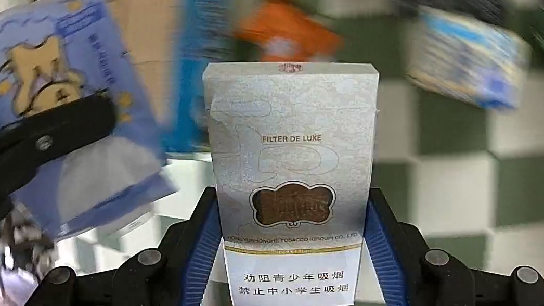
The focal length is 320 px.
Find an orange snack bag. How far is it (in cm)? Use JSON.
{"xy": [289, 30], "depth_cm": 25.6}
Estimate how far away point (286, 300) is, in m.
0.12
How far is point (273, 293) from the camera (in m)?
0.12
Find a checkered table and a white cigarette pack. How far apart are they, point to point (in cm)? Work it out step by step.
Checkered table: pixel (451, 176), depth ~ 20.6 cm
White cigarette pack: pixel (292, 155), depth ~ 10.1 cm
Difference in the image plane ~ 11.8 cm
Depth difference = 20.6 - 10.1 = 10.5 cm
Total distance = sqrt(difference in the image plane**2 + depth difference**2) = sqrt(11.8**2 + 10.5**2) = 15.8 cm
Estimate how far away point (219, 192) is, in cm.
10.5
